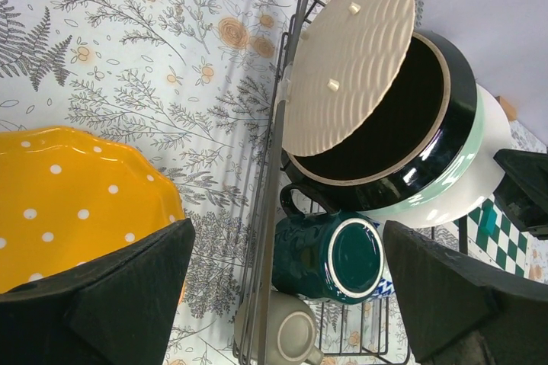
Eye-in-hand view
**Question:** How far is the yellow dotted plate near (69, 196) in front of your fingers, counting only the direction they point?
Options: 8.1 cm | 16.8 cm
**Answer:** 8.1 cm

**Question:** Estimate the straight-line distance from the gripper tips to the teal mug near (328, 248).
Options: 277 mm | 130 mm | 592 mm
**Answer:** 130 mm

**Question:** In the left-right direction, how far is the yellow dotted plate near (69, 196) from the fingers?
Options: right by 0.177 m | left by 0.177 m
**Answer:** left by 0.177 m

